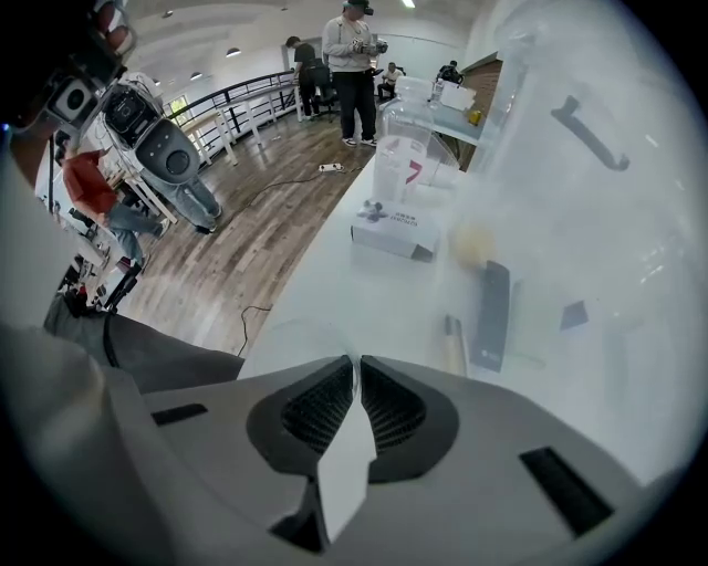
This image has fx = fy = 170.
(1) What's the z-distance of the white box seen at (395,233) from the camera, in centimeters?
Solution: 20.6
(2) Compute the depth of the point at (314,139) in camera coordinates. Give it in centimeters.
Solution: 197.9
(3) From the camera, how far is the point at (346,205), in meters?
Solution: 0.270
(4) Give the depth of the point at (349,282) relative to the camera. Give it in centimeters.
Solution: 20.9
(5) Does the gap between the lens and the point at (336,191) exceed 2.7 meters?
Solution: no
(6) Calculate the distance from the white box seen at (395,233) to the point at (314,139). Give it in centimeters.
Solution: 273.9
